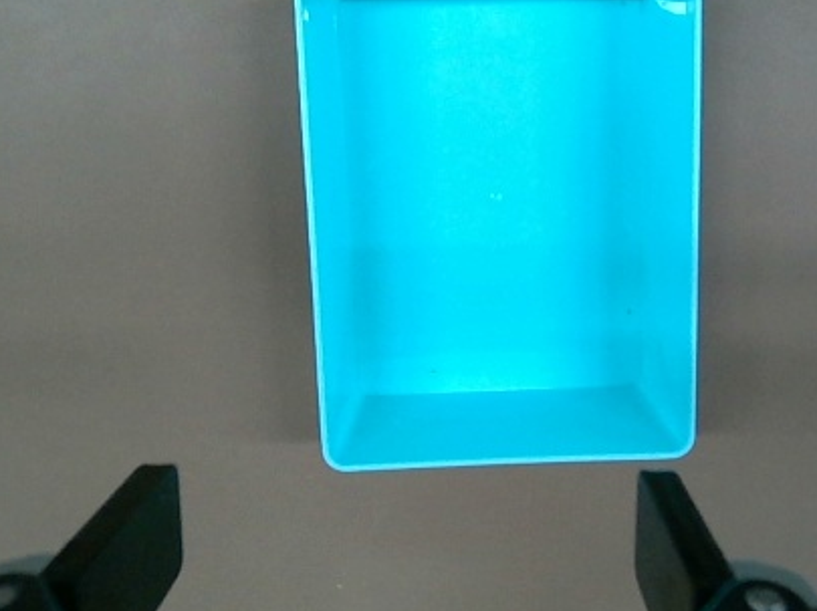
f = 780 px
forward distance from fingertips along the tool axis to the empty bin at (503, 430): 34.7 cm
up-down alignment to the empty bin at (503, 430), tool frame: down: 13.3 cm
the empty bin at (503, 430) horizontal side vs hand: right
